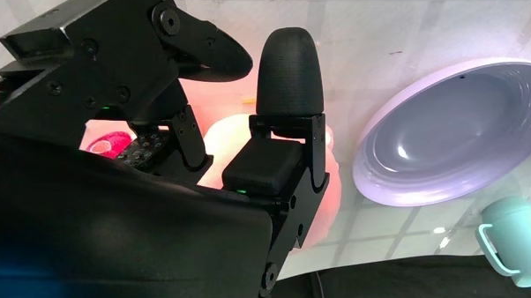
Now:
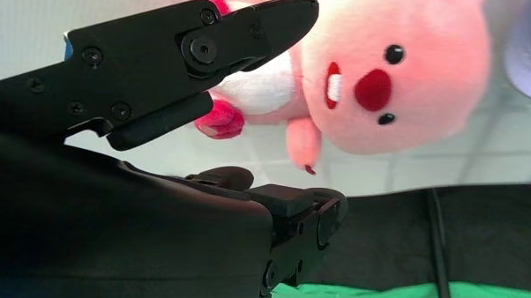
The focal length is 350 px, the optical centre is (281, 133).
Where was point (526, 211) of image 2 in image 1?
[390, 280]
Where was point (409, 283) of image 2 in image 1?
out of view
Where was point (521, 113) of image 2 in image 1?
[372, 209]
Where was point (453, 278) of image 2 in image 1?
out of view
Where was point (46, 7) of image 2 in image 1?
out of view
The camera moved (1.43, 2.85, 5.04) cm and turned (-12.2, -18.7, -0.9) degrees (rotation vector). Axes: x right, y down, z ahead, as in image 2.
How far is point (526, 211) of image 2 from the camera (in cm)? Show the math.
Match in image 1: (390, 280)
Lens distortion: small
Without the rotation = (390, 280) rotated by (12.2, 18.7, 0.9) degrees = (519, 218)
Shift in x = 519 - 526 = -7 px, too small to triangulate
Depth by eye ≈ 73.4 cm
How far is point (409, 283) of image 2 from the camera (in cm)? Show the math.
Match in image 1: out of view, so can't triangulate
Depth by eye ≈ 67.4 cm
